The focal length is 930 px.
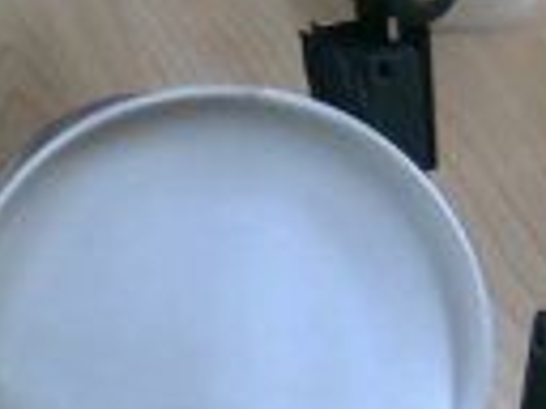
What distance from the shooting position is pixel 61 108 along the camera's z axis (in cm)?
30.2

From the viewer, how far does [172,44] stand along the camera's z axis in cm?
32.4

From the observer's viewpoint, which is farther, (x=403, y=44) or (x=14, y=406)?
(x=403, y=44)

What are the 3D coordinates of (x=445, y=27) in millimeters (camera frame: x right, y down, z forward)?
(54, -56, 318)

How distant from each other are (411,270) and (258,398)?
23 millimetres

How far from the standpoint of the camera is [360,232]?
0.109 m

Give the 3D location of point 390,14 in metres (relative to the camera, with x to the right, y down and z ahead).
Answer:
(0.015, -0.025, 0.130)

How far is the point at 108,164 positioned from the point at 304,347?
1.23 inches

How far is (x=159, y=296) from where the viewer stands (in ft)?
0.350

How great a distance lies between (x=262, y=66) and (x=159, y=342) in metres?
0.215

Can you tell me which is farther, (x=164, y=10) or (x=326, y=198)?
(x=164, y=10)

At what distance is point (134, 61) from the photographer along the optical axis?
31.9 centimetres

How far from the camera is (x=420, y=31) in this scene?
13.1 centimetres

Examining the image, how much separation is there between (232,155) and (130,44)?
9.04 inches

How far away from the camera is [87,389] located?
10.6 centimetres

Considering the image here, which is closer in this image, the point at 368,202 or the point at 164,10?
the point at 368,202

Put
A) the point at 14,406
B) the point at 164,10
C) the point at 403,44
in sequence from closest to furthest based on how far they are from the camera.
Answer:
the point at 14,406 < the point at 403,44 < the point at 164,10

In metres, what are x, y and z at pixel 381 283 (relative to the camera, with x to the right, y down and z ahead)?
(0.012, 0.009, 0.110)

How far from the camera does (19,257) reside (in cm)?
10.4

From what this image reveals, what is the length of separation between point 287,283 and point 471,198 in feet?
0.543

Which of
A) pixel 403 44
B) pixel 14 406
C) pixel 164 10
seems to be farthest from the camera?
pixel 164 10

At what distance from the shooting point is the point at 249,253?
108 millimetres

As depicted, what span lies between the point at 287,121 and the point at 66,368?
0.038 m
